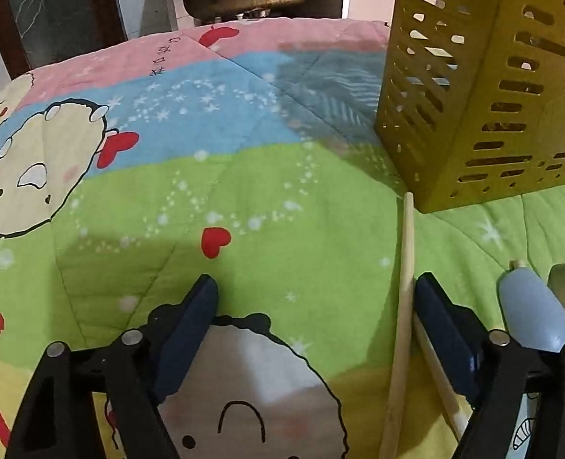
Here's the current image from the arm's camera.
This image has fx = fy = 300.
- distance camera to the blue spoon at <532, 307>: 9.5 cm
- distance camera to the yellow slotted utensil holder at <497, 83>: 7.6 cm
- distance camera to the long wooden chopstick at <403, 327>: 10.6 cm
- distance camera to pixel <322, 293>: 11.7 cm
